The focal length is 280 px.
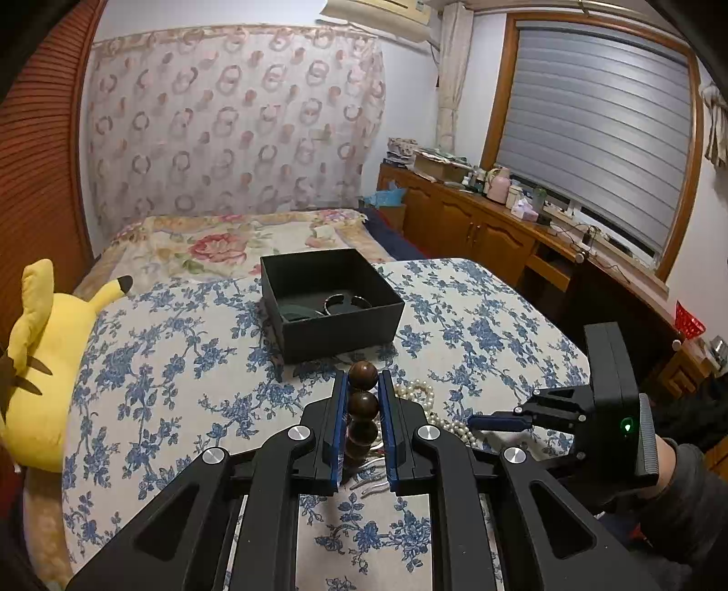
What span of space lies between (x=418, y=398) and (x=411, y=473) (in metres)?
0.210

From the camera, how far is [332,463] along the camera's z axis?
6.8cm

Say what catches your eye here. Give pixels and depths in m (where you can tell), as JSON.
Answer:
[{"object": "brown wooden bead bracelet", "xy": [362, 411]}, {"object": "yellow plush toy", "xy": [46, 363]}, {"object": "open black box", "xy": [330, 300], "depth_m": 0.352}, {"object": "bed", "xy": [227, 240], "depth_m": 1.091}]

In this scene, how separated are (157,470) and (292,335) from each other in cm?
17.6

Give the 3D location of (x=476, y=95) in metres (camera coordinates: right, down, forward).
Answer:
(0.887, -1.693, 1.603)

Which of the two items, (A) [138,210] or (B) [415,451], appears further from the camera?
(A) [138,210]

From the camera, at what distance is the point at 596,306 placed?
2.042 ft

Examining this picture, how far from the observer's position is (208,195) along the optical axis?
171.5 cm

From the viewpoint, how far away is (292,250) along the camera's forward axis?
3.614ft

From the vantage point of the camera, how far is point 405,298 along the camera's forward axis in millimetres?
404

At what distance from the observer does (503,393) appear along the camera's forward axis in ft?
0.922

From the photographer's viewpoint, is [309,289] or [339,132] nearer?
[309,289]

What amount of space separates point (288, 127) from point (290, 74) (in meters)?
0.436

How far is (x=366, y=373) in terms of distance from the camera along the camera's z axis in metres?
0.113

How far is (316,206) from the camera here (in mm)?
2182

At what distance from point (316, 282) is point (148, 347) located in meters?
0.233

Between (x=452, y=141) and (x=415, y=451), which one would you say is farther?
(x=452, y=141)

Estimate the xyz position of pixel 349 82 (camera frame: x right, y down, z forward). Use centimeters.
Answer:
(-11.4, -174.6, 162.9)
